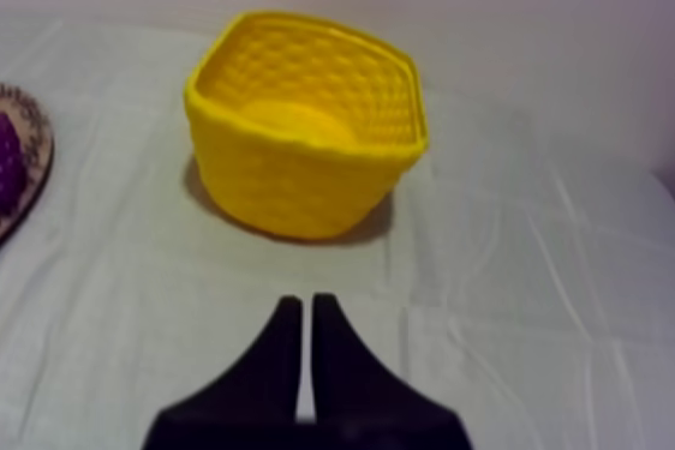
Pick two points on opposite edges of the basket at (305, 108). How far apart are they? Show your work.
Physical size ≈ 16.4 cm
Opposite edges: (188, 85), (408, 167)
Size in the image = √((408 - 188)² + (167 - 85)²) = 235 px
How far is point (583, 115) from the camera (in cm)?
64.1
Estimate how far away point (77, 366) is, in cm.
25.6
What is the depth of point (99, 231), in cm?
33.1
